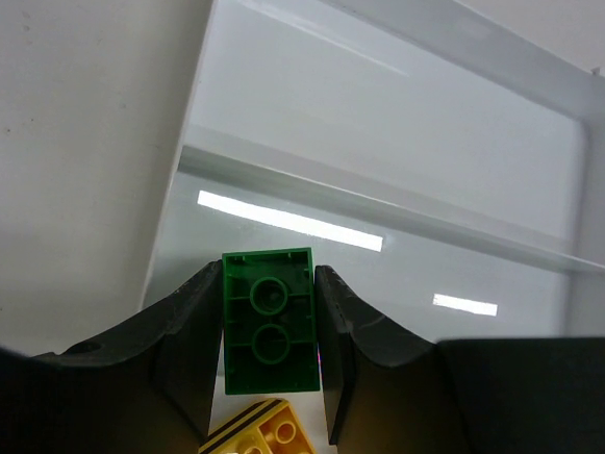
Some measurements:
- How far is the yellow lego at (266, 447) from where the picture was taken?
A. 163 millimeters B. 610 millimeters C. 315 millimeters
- A
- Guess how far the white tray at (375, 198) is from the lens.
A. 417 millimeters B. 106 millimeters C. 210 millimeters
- C
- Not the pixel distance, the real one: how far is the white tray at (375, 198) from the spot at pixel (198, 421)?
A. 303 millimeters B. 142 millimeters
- B
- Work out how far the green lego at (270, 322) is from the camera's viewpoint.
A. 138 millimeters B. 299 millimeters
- A
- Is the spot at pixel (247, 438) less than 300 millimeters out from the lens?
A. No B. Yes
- B
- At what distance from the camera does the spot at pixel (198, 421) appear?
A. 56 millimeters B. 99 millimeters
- B
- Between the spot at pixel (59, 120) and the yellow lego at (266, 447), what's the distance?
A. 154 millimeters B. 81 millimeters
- A
